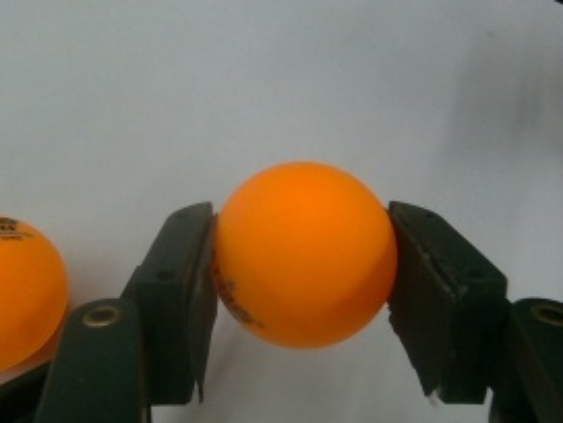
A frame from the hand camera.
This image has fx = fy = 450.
[request] Determine whether pixel (249, 409) or pixel (3, 322) is closer to the camera.
[reply] Pixel (3, 322).
[request] How far does pixel (472, 104) lie from the point of view of this shot? Round it.
[reply] 24 cm.
[request] camera to pixel (98, 100) longer than camera to pixel (191, 417)?
[reply] Yes.
[request] quick check: pixel (90, 316) or pixel (36, 135) closer to cam?
[reply] Pixel (90, 316).
[request] Tell me the distance between pixel (249, 409) and pixel (90, 316). Round it.
[reply] 8 cm.
